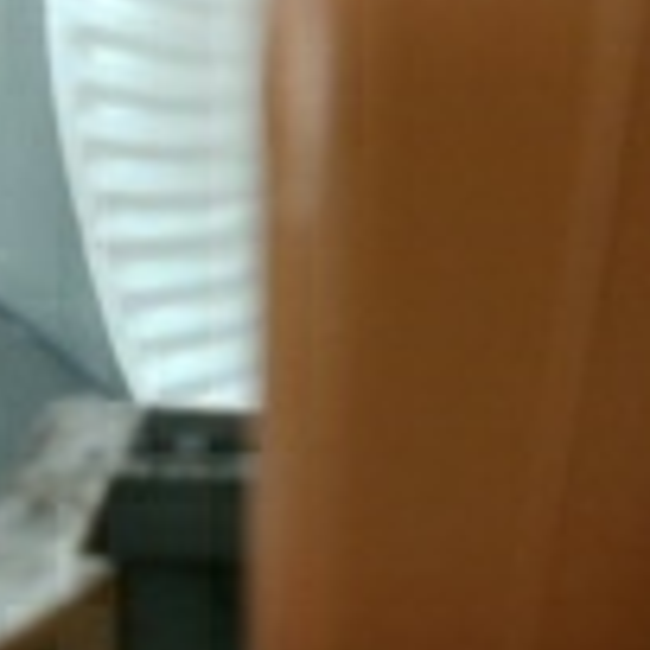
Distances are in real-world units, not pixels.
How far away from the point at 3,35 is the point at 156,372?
3.12 inches

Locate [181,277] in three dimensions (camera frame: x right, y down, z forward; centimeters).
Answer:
(-2.5, -0.8, 16.9)

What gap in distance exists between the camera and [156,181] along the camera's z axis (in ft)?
0.54

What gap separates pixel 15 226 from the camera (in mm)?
222

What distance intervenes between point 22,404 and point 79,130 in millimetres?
98

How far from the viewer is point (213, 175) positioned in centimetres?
16.2

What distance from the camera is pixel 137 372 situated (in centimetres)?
17.8

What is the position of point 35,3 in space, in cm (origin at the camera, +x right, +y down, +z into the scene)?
(-5.5, -6.2, 19.3)

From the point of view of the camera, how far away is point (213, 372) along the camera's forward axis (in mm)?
173

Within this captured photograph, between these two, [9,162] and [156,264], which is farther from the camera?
[9,162]

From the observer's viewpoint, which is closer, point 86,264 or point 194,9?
point 194,9

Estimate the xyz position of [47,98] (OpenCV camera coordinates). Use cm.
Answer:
(-5.6, -4.5, 20.1)

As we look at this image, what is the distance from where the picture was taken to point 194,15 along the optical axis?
14.9cm

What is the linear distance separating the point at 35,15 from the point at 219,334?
0.07 metres

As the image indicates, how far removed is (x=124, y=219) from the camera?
0.17 m

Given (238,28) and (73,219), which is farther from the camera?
(73,219)

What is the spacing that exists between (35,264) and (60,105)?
0.07 meters

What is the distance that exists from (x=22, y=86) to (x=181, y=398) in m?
0.08

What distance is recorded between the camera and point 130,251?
0.557 ft

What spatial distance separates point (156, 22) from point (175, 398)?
65 mm

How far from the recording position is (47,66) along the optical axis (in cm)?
19.7
